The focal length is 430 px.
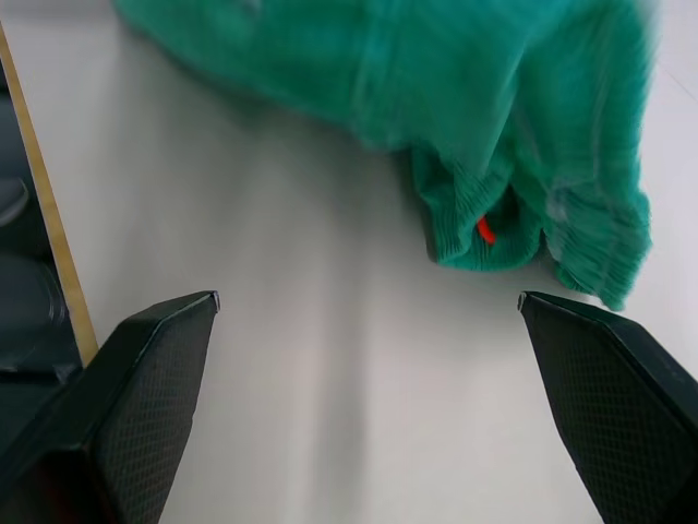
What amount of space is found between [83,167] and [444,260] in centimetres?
15.8

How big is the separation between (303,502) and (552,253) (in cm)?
13.5

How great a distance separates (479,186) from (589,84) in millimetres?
53

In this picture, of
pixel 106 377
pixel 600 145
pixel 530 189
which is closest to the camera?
pixel 106 377

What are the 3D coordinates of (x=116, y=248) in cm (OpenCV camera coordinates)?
(-9.0, -0.4, 16.4)

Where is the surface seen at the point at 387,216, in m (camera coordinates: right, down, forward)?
(0.018, -0.019, 0.194)

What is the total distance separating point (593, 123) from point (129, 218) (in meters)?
0.166

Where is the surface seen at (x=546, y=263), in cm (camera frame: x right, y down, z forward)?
(9.0, 0.2, 19.2)

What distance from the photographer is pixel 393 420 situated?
0.528 ft

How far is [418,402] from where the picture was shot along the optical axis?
6.45 inches

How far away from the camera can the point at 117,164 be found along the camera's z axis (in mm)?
182

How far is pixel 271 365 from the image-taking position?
0.533ft

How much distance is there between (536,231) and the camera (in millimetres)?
182

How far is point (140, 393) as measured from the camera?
6.2 cm

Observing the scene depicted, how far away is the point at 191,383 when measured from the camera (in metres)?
0.084

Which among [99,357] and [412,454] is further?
[412,454]

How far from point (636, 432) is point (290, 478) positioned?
0.118 metres

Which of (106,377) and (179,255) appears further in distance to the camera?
(179,255)

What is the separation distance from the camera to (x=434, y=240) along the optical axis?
0.626ft

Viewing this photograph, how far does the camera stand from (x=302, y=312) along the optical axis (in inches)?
6.76

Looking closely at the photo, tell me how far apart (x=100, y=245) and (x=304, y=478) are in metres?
0.116

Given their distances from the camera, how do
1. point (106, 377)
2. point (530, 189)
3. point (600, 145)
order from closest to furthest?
point (106, 377) → point (600, 145) → point (530, 189)

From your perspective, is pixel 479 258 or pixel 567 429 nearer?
pixel 567 429
